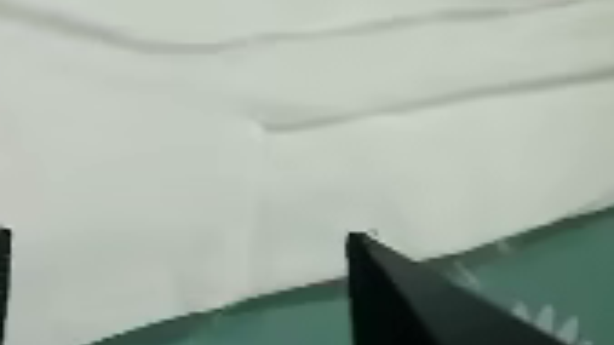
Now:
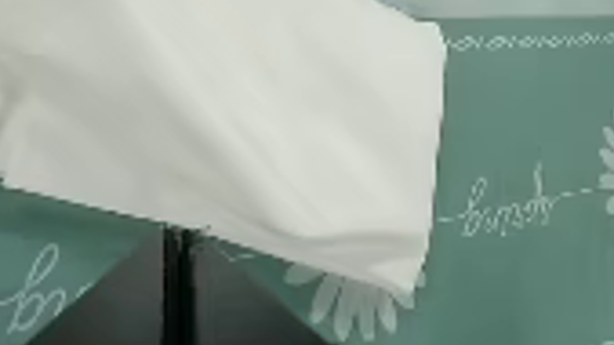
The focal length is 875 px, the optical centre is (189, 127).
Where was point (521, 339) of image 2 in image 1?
out of view
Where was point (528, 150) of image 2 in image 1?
out of view
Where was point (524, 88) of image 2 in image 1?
out of view
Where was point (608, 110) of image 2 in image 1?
out of view
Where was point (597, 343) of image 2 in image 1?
out of view
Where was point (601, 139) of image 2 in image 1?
out of view
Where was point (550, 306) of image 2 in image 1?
out of view
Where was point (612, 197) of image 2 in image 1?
out of view
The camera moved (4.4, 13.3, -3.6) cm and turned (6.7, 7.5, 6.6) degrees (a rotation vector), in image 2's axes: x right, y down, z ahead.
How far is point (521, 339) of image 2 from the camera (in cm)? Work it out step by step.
Match in image 1: out of view, so can't triangulate
Estimated depth ≈ 58.5 cm
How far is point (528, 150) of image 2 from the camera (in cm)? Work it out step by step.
Match in image 1: out of view, so can't triangulate
Estimated depth ≈ 61.8 cm
